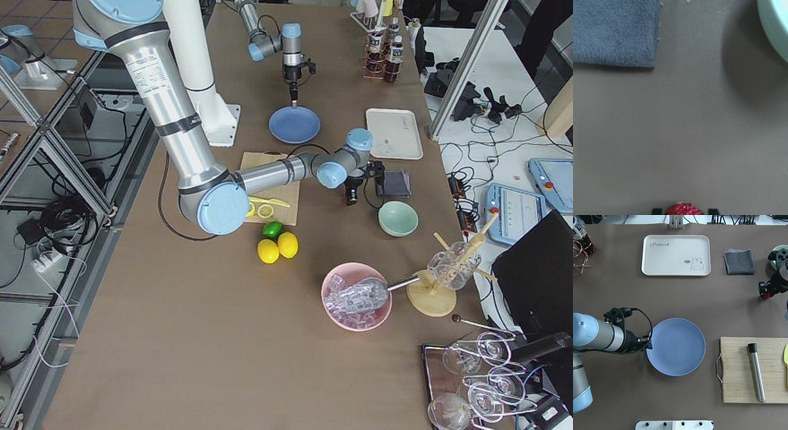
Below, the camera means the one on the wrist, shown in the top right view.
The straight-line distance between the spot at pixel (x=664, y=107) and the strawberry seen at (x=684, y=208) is 7.8cm.
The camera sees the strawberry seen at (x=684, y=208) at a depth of 15.3cm.
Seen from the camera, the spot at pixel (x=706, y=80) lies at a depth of 16.7cm.
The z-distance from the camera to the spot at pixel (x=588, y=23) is 15.7cm.
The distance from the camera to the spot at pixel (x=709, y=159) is 16.4cm.
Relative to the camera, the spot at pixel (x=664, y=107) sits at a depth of 16.5cm.
